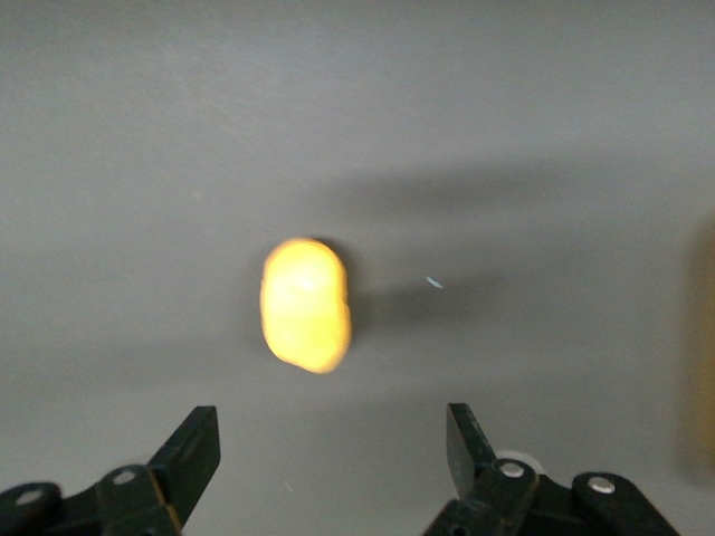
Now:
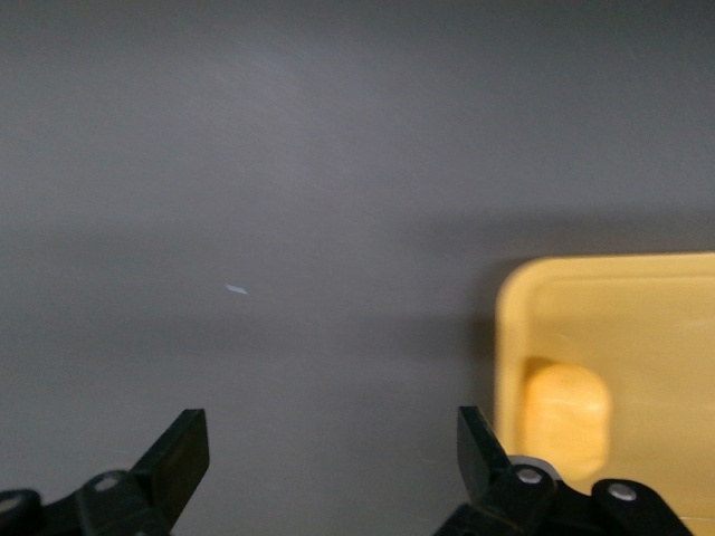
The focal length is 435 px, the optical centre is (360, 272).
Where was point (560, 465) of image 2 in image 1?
out of view
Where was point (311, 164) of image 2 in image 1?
[526, 128]
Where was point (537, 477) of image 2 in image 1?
on the gripper
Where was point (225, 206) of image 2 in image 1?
[421, 188]
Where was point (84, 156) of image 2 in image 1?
[239, 150]
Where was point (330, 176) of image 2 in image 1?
[547, 140]
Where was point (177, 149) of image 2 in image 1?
[361, 127]
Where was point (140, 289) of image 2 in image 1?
hidden
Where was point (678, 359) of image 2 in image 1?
out of view
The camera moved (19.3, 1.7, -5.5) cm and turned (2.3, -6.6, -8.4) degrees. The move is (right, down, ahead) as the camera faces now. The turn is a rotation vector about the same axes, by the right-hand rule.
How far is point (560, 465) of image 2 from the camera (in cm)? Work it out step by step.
Match in image 1: out of view, so can't triangulate
Depth: about 30.7 cm
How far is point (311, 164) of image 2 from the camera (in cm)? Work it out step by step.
Match in image 1: (526, 128)
Lens distortion: small
Without the rotation = (526, 128) rotated by (-2.3, 6.6, 8.4) degrees = (603, 170)
Shift in x = 603 - 311 = 292 px
Pixels from centre = 603 - 360 = 243 px
Depth = (focal length * move right - pixels from centre * move ahead) / shift = (435 * 19.3 - 243 * (-5.5)) / 292 = (8395.5 - (-1336.5)) / 292 = 9732 / 292 = 33.3 cm
